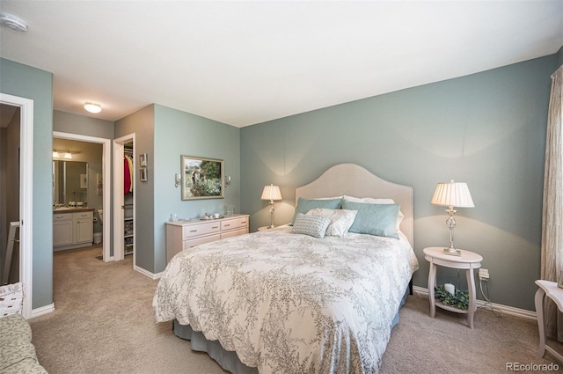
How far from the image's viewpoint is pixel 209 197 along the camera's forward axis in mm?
4285

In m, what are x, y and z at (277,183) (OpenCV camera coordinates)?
(-0.07, -0.07, 4.37)

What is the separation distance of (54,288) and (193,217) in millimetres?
1949

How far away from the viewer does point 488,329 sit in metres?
2.12

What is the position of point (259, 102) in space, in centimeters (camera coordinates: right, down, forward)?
(-33, -129, 353)

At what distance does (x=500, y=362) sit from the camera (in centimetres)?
172

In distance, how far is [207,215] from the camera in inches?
160

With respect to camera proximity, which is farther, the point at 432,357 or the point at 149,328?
the point at 149,328

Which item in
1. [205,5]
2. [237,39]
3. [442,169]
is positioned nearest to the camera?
[205,5]

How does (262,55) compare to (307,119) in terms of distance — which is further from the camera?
(307,119)

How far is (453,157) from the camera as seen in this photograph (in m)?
2.70

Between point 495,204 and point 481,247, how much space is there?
19.3 inches

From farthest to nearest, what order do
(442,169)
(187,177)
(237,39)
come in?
(187,177), (442,169), (237,39)

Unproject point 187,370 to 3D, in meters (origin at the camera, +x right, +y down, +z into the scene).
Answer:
(-0.68, 1.32, 1.67)

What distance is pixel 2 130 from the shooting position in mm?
4312

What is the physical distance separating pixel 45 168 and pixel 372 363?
3.48 m

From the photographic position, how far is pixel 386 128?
317 cm

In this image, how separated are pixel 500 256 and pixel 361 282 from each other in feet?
6.72

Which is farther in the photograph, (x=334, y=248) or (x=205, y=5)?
(x=334, y=248)

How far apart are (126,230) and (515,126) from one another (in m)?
6.19

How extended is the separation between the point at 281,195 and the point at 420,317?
2.60 metres

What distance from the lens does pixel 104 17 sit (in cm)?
173

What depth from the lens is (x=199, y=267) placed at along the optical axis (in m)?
1.87
